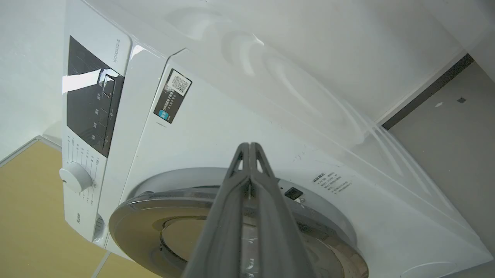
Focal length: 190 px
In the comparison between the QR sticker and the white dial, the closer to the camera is the QR sticker.
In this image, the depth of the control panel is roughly 25 cm.
